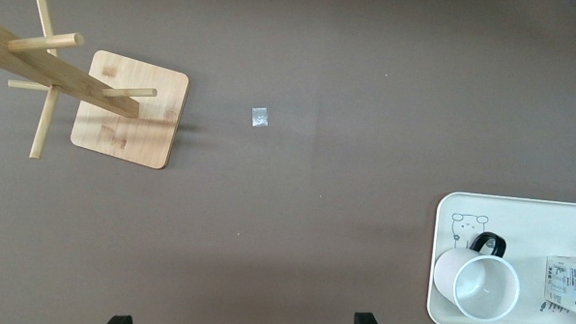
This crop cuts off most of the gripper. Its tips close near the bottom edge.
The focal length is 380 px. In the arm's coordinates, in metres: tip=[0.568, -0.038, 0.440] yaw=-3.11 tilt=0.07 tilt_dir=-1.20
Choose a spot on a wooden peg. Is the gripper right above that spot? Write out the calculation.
Wooden peg: at (64, 41)
Spot straight below the gripper: (270, 212)
Offset right in the picture ≈ -0.146 m
Offset up in the picture ≈ 0.169 m
Picture right, in the arm's axes = (cos(yaw), sin(yaw)) = (cos(-3.11), sin(-3.11)) = (-1.000, -0.032)
Picture up, in the arm's axes = (-sin(yaw), cos(yaw)) = (0.032, -1.000)
Move = offset right × picture right + offset up × picture up = -0.146 × (-1.000, -0.032) + 0.169 × (0.032, -1.000) = (0.151, -0.164) m
Goal = tip + move = (0.568, -0.038) + (0.151, -0.164) = (0.719, -0.202) m
Length of the move = √(0.151² + (-0.164)²) = 0.223 m
Lined up (within 0.02 m)? 0.223 ≥ 0.02, so no
